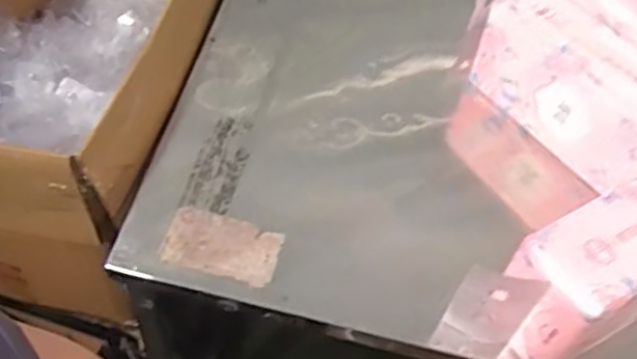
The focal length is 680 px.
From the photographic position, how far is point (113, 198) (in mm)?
789

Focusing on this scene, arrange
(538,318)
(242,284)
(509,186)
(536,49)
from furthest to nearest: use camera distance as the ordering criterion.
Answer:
(509,186) → (536,49) → (242,284) → (538,318)

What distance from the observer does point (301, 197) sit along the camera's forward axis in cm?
81.9

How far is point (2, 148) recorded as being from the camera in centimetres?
71.1

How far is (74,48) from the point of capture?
1.035 m

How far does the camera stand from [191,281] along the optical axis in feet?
2.440

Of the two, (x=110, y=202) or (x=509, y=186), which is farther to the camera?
(x=509, y=186)

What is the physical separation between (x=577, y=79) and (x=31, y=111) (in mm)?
723

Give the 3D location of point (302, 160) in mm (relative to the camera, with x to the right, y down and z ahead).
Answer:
(-21, -24, 839)

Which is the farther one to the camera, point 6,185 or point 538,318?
point 6,185

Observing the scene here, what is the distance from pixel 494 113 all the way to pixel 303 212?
0.316 meters

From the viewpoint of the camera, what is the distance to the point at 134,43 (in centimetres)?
101.3

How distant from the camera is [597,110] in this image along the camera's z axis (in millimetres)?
798

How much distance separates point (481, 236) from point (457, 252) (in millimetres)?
36

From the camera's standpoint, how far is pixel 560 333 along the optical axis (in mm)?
655

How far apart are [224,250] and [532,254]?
0.320m

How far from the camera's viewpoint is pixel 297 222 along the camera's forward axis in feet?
2.652

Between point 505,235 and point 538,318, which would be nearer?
point 538,318

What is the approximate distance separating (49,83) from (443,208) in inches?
23.40

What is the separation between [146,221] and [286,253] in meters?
0.166

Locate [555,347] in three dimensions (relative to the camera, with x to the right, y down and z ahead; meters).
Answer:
(0.218, 0.155, 0.673)

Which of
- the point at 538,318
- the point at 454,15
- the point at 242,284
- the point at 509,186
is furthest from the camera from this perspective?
the point at 454,15

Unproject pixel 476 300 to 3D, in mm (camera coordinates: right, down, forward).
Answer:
(152, 117, 694)
